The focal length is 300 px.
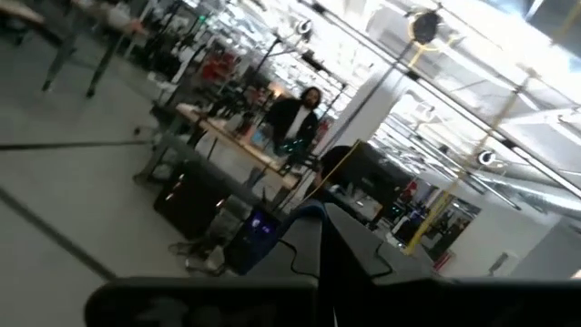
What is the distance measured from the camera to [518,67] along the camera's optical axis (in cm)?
273.1

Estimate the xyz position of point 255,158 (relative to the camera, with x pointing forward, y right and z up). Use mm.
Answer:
(2423, -288, 37)

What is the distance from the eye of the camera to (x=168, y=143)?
8.563ft

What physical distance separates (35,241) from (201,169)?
1132 millimetres

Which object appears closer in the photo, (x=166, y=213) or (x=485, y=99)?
(x=166, y=213)

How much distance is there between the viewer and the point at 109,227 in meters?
1.927

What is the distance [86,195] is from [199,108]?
115.8cm

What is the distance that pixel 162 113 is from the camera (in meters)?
3.208

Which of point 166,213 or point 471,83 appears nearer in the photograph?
point 166,213

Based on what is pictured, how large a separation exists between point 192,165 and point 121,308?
2.529 meters

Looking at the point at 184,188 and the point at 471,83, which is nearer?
the point at 184,188

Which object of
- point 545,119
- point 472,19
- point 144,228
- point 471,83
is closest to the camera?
point 144,228

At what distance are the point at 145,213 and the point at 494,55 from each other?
3.481 meters

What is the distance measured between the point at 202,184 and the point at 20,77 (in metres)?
2.170

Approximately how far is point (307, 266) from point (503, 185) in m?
5.179

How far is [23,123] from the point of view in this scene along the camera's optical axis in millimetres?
2277

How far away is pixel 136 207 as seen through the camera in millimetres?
2284

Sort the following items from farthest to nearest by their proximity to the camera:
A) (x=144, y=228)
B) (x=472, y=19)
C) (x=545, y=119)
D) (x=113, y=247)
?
1. (x=545, y=119)
2. (x=472, y=19)
3. (x=144, y=228)
4. (x=113, y=247)

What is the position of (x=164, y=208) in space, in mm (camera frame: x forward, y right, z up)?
(2426, -1042, -369)

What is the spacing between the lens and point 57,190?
191.4 centimetres

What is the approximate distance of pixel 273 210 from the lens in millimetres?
2156

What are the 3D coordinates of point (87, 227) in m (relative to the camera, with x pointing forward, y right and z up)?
(1.816, -1.259, -0.396)

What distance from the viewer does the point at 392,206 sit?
8.163ft
